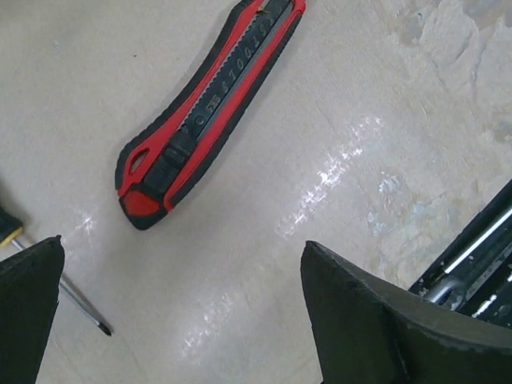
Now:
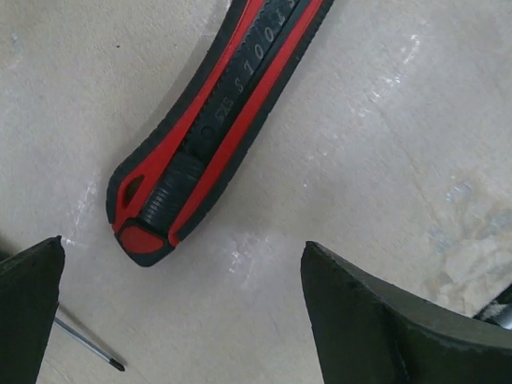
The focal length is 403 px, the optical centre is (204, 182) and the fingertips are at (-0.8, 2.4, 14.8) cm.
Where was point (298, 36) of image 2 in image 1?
[268, 55]
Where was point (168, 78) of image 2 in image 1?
[171, 82]
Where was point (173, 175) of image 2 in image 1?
[171, 150]
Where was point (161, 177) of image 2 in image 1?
[162, 152]
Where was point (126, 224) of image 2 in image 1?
[130, 189]
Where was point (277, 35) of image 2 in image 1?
[253, 54]
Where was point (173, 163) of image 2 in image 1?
[172, 140]
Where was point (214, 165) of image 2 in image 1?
[203, 147]
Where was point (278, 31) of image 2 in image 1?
[254, 51]
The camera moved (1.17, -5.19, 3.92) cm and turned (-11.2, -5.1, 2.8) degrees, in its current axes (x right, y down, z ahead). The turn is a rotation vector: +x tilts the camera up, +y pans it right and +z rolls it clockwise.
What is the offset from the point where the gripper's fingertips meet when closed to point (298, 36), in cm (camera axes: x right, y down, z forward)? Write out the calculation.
Same point in image 1: (268, 55)
Lens distortion: small
With the camera's turn undone = (268, 55) rotated by (11.2, 5.1, -2.8) degrees = (304, -46)
Disparity in y = -46 − 36 = -82 px
Pixels from centre = -46 − 182 = -228 px
Depth = (focal length × move down − pixels from centre × move ahead) / disparity = (403 × (-5.19) − (-228) × 3.92) / (-82) = (-2091.57 − (-893.76)) / (-82) = -1197.81 / (-82) = 14.6 cm
Right of the camera = (x − centre x) × depth / focal length = (298 − 204) × 14.6 / 403 = 3.4 cm
Down from the camera = (y − centre y) × depth / focal length = (36 − 182) × 14.6 / 403 = -5.3 cm
Offset = (right, down, depth) − fingertips = (3.4, -5.3, 14.6) − (-0.8, 2.4, 14.8) = (4.2, -7.7, -0.2) cm
Between the fingers? no
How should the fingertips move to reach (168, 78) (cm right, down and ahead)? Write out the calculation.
Same point in image 1: (171, 82)
Lens distortion: small
With the camera's turn undone = (171, 82) rotated by (11.2, 5.1, -2.8) degrees = (199, -5)
Disparity in y = -5 − 78 = -83 px
Pixels from centre = -5 − 182 = -187 px
Depth = (focal length × move down − pixels from centre × move ahead) / disparity = (403 × (-5.19) − (-187) × 3.92) / (-83) = (-2091.57 − (-733.04)) / (-83) = -1358.53 / (-83) = 16.4 cm
Right of the camera = (x − centre x) × depth / focal length = (168 − 204) × 16.4 / 403 = -1.5 cm
Down from the camera = (y − centre y) × depth / focal length = (78 − 182) × 16.4 / 403 = -4.2 cm
Offset = (right, down, depth) − fingertips = (-1.5, -4.2, 16.4) − (-0.8, 2.4, 14.8) = (-0.7, -6.6, 1.6) cm
Between the fingers? no
